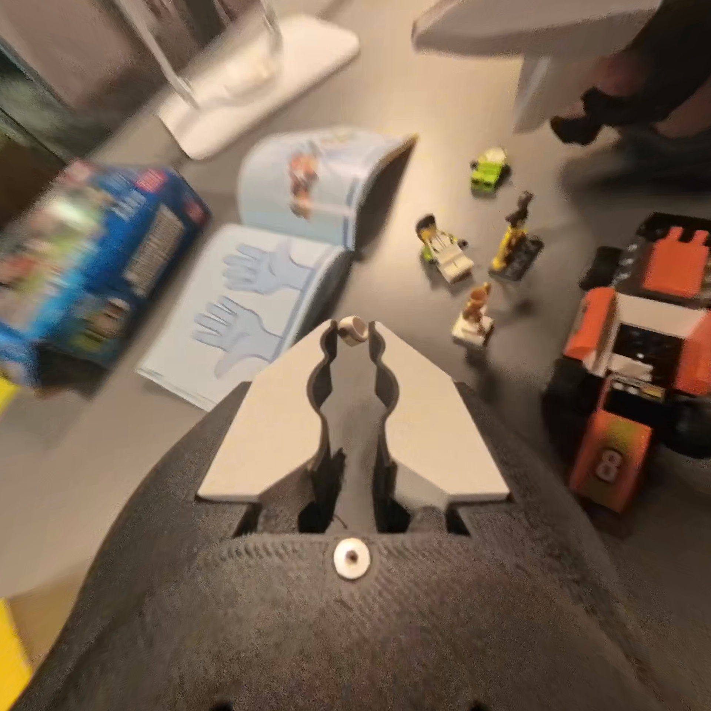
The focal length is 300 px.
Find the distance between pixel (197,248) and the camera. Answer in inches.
Around 10.1 inches

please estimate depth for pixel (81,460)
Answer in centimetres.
Around 19.8 centimetres

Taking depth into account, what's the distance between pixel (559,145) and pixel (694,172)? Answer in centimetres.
Around 7.3 centimetres

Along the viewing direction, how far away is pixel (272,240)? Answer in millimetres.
Around 209 millimetres

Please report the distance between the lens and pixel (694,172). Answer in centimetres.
Around 16.1 centimetres

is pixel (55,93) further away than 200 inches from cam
No

